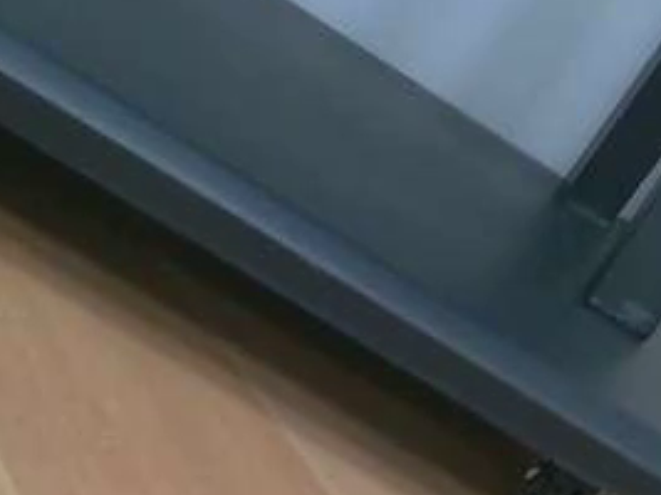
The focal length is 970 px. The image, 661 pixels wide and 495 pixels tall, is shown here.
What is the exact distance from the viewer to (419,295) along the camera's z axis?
15.44 inches

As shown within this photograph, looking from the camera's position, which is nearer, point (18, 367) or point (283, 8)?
point (18, 367)

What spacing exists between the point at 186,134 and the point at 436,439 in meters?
0.200

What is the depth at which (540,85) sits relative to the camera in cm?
81.4

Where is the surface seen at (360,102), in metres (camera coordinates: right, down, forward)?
(0.019, -0.087, 0.616)

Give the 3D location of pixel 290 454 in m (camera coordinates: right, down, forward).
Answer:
(-0.017, 0.089, 0.408)

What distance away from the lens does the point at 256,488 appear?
374mm

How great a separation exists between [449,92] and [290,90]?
0.297 meters

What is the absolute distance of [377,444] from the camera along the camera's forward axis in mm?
452

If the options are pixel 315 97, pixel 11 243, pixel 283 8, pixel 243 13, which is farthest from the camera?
pixel 283 8

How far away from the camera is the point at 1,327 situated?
1.246 feet

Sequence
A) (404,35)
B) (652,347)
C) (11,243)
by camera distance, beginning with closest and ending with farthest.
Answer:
1. (11,243)
2. (652,347)
3. (404,35)

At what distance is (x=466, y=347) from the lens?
38.5 cm

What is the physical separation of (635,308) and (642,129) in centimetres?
21.9

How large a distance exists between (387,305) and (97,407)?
0.118 meters

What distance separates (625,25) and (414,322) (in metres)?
0.497

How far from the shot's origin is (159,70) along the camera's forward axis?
458mm

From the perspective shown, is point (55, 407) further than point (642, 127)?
No

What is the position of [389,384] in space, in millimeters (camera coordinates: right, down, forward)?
(32, 74, 512)

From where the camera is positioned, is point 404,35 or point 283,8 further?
point 404,35

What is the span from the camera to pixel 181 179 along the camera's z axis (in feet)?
1.257

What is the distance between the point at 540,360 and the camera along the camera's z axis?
0.398m

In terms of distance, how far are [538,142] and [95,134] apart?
0.520 metres
